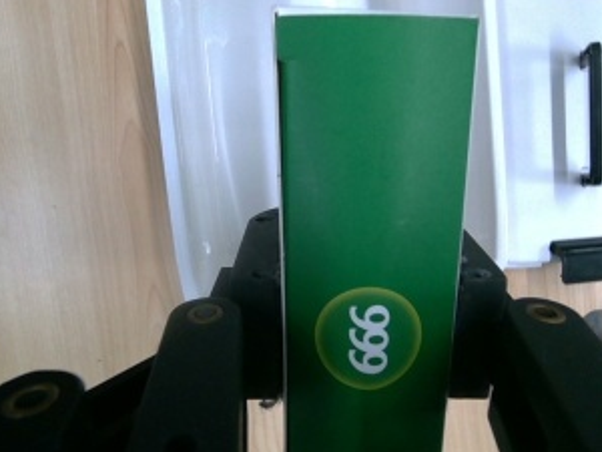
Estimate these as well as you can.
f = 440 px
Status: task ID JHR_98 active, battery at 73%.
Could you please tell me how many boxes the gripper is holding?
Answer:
Just one
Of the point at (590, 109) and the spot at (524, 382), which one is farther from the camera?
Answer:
The point at (590, 109)
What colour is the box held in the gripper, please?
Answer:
Green
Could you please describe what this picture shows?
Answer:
A black gripper is holding a box with a number printed on it, above a white container on a wooden surface.
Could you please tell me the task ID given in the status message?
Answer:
The task ID is JHR_98.
